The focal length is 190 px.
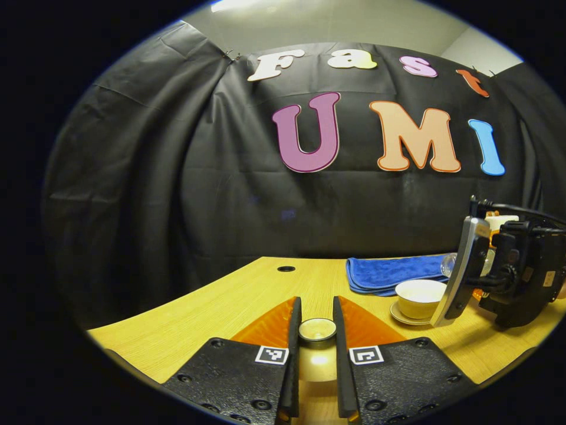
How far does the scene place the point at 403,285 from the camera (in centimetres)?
21.9

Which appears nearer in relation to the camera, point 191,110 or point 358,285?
point 358,285

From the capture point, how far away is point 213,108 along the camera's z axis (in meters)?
0.643

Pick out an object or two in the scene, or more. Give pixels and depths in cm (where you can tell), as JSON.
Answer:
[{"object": "yellow wooden table", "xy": [224, 307], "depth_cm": 28.3}, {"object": "folded blue cloth", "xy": [392, 273], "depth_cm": 34.3}, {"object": "teacup lid", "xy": [317, 330]}, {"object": "open cream teacup", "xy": [418, 297]}]

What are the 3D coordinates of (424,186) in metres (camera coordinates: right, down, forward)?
(0.462, -0.103, 0.490)

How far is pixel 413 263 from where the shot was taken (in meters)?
0.356

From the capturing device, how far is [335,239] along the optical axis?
0.614m

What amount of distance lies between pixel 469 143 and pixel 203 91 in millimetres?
1132

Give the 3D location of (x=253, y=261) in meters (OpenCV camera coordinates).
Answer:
(-0.107, 0.193, 0.636)

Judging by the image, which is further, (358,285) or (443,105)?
(443,105)

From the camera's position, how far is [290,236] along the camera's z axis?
26.09 inches

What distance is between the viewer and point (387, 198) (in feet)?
1.773

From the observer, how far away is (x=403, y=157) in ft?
1.643

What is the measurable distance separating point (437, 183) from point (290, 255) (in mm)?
604

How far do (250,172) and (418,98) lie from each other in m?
0.742

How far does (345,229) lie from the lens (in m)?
0.599

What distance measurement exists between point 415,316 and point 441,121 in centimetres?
73.1

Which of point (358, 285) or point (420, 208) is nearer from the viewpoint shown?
point (358, 285)
